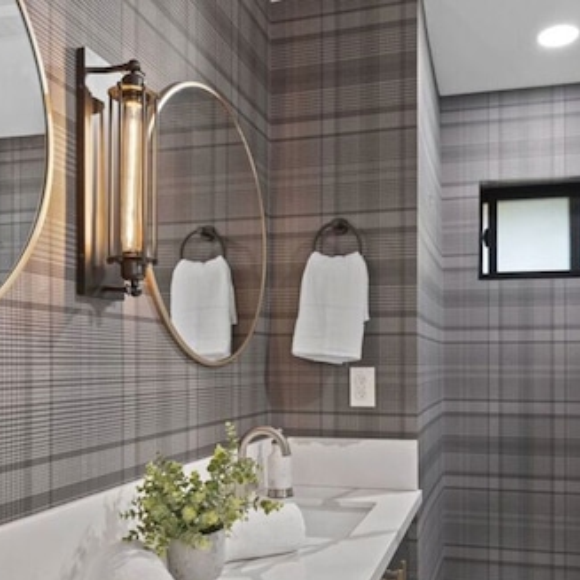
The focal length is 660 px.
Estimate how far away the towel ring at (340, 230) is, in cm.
215.7
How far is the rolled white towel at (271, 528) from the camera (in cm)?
141.3
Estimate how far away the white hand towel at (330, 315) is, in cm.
208.0
